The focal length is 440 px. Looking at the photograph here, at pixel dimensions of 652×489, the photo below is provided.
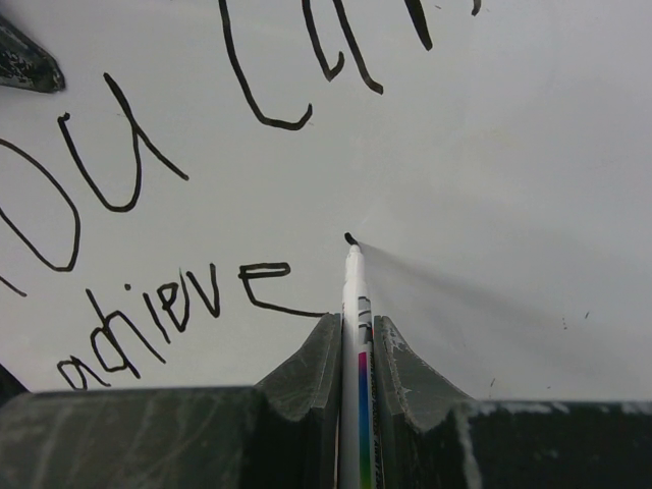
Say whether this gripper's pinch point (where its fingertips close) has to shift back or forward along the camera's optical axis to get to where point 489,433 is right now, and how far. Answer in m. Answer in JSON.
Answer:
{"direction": "back", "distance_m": 0.116}

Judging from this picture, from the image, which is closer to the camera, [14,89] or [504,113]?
[504,113]

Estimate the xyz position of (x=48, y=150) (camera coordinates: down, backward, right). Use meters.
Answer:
(-0.041, -0.204, -0.121)

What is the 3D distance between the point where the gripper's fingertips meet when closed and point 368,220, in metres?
0.057

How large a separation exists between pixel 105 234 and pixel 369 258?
0.126 meters

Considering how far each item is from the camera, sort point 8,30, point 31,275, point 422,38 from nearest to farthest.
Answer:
point 422,38
point 8,30
point 31,275

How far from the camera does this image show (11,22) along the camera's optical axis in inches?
7.12

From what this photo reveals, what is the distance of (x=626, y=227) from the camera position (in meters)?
0.167

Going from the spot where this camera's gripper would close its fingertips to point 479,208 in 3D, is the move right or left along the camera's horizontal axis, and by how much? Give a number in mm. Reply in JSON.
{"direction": "right", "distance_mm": 51}

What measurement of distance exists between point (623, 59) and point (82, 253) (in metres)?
0.246

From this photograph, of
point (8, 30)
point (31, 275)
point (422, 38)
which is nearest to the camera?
point (422, 38)

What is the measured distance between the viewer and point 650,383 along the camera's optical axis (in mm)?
196

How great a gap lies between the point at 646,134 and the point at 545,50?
0.162ft

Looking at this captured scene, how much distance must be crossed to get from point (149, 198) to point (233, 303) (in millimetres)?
62

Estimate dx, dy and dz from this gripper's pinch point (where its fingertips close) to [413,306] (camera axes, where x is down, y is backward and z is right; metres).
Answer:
(0.000, -0.054, 0.029)

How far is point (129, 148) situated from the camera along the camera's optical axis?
196mm

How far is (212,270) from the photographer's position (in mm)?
216

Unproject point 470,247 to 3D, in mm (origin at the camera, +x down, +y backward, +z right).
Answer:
(1, -184, 62)

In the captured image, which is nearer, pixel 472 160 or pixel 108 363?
pixel 472 160

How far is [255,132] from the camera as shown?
182 millimetres

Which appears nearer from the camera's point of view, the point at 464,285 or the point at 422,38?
the point at 422,38

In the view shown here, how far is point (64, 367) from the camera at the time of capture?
26.7cm

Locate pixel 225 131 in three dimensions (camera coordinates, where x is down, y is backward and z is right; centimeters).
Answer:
(-4.6, -18.4, -4.0)

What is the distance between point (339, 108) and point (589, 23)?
9.1 centimetres

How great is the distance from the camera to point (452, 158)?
16.9 cm

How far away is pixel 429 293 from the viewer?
19.8 centimetres

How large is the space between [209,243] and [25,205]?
8.9 cm
